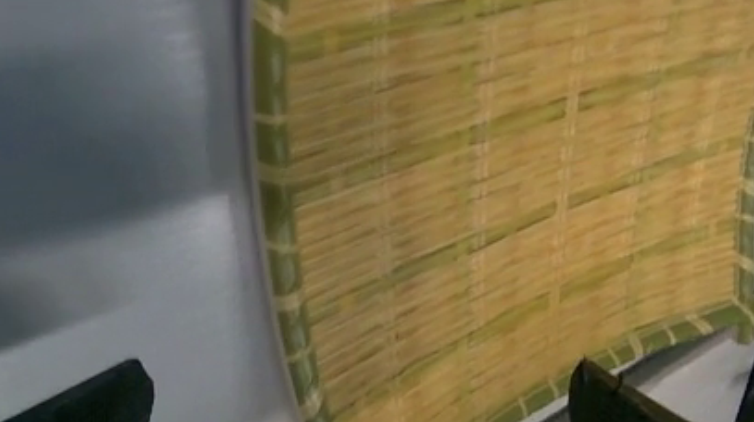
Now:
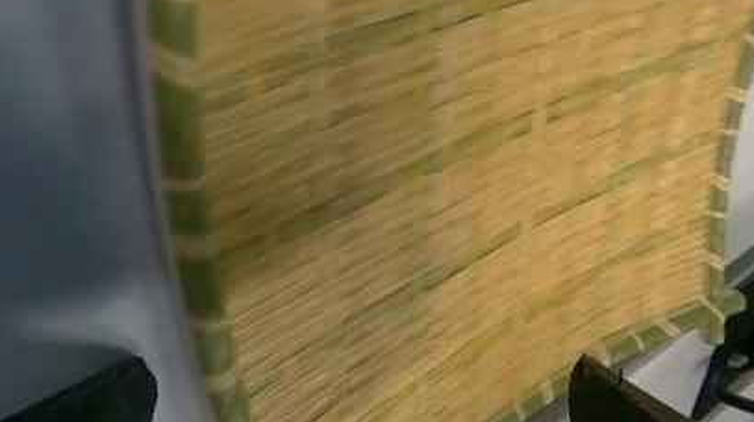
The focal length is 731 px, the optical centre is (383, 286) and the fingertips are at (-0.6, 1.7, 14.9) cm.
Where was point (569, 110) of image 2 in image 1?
[600, 101]
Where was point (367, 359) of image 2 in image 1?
[414, 310]
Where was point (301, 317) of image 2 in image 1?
[358, 258]
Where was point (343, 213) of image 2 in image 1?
[398, 168]
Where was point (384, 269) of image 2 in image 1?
[432, 226]
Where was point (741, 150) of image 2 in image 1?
out of view
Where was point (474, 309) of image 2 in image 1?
[513, 278]
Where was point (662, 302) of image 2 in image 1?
[693, 299]
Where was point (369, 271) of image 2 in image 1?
[419, 225]
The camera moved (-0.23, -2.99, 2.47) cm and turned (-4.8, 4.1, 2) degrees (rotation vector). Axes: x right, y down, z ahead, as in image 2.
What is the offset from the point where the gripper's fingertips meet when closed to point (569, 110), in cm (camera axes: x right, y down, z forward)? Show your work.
Same point in image 1: (600, 101)
Lens distortion: small
With the camera's turn undone = (600, 101) rotated by (4.8, -4.1, -2) degrees = (541, 32)
Shift in y = 32 − 110 = -78 px
Pixels from centre = 32 − 286 = -254 px
Depth = (focal length × move down − pixels from centre × move ahead) / shift = (731 × (-2.99) − (-254) × 2.47) / (-78) = (-2185.69 − (-627.38)) / (-78) = -1558.31 / (-78) = 20.0 cm
Right of the camera = (x − centre x) × depth / focal length = (569 − 383) × 20.0 / 731 = 5.1 cm
Down from the camera = (y − centre y) × depth / focal length = (110 − 286) × 20.0 / 731 = -4.8 cm
From the fingertips = (right, down, depth) − fingertips = (5.1, -4.8, 20.0) − (-0.6, 1.7, 14.9) = (5.7, -6.5, 5.1) cm
Between the fingers? no
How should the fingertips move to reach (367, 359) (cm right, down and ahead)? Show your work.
Same point in image 1: (414, 310)
Lens distortion: small
With the camera's turn undone = (414, 310) rotated by (4.8, -4.1, -2) degrees = (361, 249)
Shift in y = 249 − 359 = -110 px
Pixels from centre = 249 − 286 = -37 px
Depth = (focal length × move down − pixels from centre × move ahead) / shift = (731 × (-2.99) − (-37) × 2.47) / (-110) = (-2185.69 − (-91.39)) / (-110) = -2094.3 / (-110) = 19.0 cm
Right of the camera = (x − centre x) × depth / focal length = (367 − 383) × 19.0 / 731 = -0.4 cm
Down from the camera = (y − centre y) × depth / focal length = (359 − 286) × 19.0 / 731 = 1.9 cm
From the fingertips = (right, down, depth) − fingertips = (-0.4, 1.9, 19.0) − (-0.6, 1.7, 14.9) = (0.2, 0.2, 4.1) cm
Between the fingers? no
